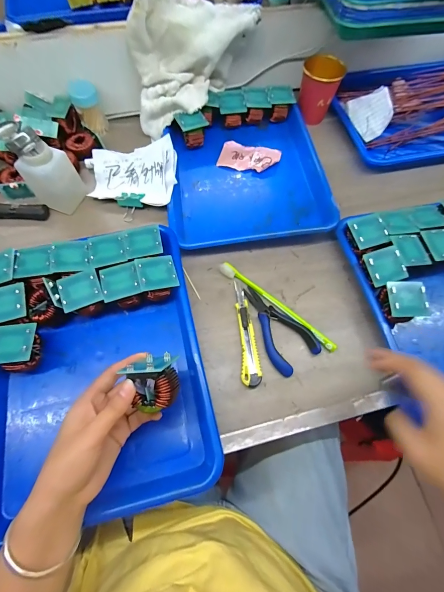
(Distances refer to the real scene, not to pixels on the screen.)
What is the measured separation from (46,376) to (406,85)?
0.827 m

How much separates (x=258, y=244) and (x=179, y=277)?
5.68 inches

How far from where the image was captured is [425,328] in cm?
38.0

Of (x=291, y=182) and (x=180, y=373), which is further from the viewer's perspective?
(x=291, y=182)

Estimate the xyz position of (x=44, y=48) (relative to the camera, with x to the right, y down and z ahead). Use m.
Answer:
(-0.297, -0.415, 0.475)

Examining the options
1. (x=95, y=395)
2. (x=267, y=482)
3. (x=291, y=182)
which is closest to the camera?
(x=95, y=395)

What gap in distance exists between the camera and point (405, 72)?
59.5 centimetres

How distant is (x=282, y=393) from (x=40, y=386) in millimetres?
298

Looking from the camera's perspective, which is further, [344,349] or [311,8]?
[311,8]

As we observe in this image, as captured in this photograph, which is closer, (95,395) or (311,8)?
(95,395)

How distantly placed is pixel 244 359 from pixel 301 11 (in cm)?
57.6

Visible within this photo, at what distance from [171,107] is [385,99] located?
14.35 inches

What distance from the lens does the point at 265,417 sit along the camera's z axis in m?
0.334

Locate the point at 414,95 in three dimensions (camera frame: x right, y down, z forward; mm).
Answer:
(378, -395, 556)

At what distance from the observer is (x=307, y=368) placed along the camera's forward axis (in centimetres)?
36.1

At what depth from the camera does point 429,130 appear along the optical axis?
0.523 metres

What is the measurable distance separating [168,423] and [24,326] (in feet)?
0.658

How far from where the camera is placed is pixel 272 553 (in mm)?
331

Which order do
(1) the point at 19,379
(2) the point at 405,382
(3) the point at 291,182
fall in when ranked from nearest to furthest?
(2) the point at 405,382 < (1) the point at 19,379 < (3) the point at 291,182

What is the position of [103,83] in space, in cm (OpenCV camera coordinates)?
(-22.9, -41.0, 54.6)

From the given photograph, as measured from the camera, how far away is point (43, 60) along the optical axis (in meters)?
0.481

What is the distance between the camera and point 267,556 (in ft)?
1.060

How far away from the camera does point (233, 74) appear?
51.8 centimetres
